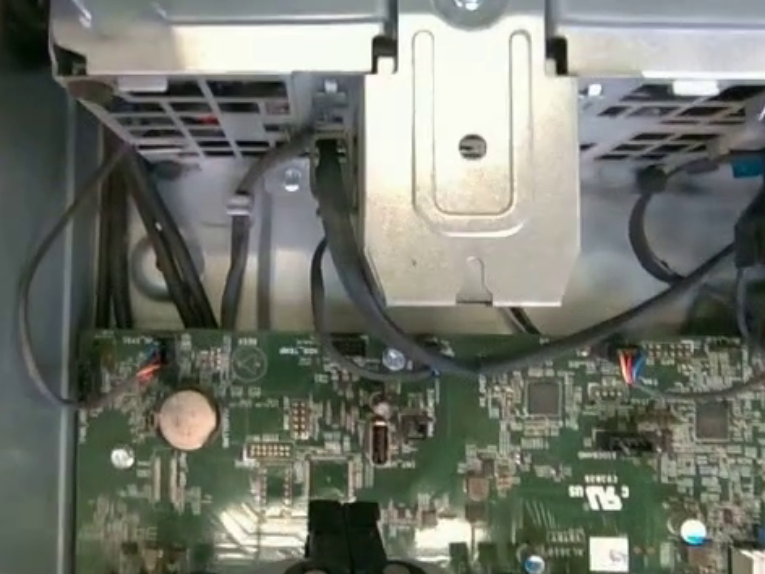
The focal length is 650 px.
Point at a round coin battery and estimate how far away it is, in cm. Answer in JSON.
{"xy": [187, 420], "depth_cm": 21.8}
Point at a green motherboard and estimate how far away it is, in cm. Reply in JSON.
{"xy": [548, 448], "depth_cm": 22.1}
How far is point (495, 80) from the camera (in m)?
0.144
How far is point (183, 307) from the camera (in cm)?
23.5
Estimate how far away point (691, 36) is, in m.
0.147
